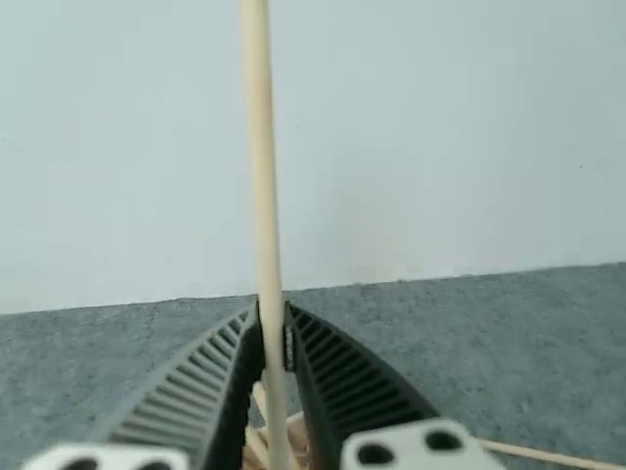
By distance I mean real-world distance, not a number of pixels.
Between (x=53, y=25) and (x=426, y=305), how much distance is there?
0.39m

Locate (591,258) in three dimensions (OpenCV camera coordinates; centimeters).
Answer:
(30.5, 2.5, 48.3)

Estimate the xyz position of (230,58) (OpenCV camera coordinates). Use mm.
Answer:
(-61, -132, 332)

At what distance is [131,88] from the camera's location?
337 millimetres

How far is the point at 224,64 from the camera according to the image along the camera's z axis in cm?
33.3

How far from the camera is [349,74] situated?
34.7 centimetres

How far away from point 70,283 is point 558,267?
0.51 m

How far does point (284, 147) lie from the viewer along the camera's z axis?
37.6 centimetres

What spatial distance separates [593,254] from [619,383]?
15.8 cm

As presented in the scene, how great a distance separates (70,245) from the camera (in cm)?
41.1

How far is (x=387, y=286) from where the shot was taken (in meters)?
0.47

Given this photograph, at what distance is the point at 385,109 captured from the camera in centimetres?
36.6

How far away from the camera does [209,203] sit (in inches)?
15.69

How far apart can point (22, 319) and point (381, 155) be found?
387 mm

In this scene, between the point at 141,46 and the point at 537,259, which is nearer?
the point at 141,46

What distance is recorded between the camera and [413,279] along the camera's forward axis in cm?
47.6

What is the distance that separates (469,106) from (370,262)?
177 mm

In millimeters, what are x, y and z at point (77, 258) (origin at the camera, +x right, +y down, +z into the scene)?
(-221, 22, 419)

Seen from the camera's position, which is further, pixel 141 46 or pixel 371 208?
pixel 371 208

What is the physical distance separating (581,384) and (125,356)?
39.7cm

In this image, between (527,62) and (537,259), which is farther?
(537,259)
